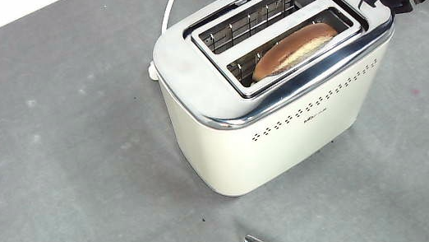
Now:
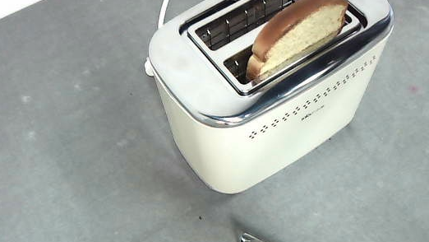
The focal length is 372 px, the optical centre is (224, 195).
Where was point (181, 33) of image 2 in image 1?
[184, 37]
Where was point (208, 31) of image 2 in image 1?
[211, 35]
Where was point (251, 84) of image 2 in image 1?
[254, 87]
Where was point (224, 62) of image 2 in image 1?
[228, 66]
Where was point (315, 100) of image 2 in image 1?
[318, 102]
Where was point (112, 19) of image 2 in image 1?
[116, 24]
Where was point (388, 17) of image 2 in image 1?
[389, 21]
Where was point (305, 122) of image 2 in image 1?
[307, 124]
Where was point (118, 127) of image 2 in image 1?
[122, 131]
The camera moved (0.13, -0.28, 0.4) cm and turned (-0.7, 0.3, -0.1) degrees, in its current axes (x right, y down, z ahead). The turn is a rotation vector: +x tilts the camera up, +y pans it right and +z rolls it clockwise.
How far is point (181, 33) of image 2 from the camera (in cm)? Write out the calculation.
Match in image 1: (184, 37)
Lens distortion: small
With the camera's turn undone = (184, 37) rotated by (0.7, -0.3, 0.1) degrees = (182, 31)
Disparity in y = 31 − 33 = -2 px, too small to triangulate
Depth ≈ 38.9 cm
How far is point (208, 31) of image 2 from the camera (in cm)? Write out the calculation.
Match in image 1: (211, 35)
Lens distortion: small
With the camera's turn undone = (211, 35) rotated by (0.7, -0.3, 0.1) degrees = (209, 30)
Disparity in x = 209 − 208 = 1 px, too small to triangulate
Depth ≈ 40.2 cm
